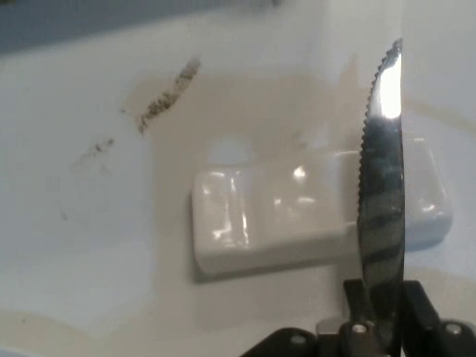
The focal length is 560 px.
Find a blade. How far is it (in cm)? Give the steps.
Position in the image: (384, 184)
Edge pixels: (359, 175), (403, 176)
Span in pixels = √((403 - 359)² + (176 - 175)²) = 44 px
Physical span ≈ 1.4 cm
Distance = focal length · physical span / span in pixels = 560 · 1.4 / 44 = 17.8 cm
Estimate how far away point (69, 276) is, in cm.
24.0
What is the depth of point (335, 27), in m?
0.282
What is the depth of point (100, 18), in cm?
28.7
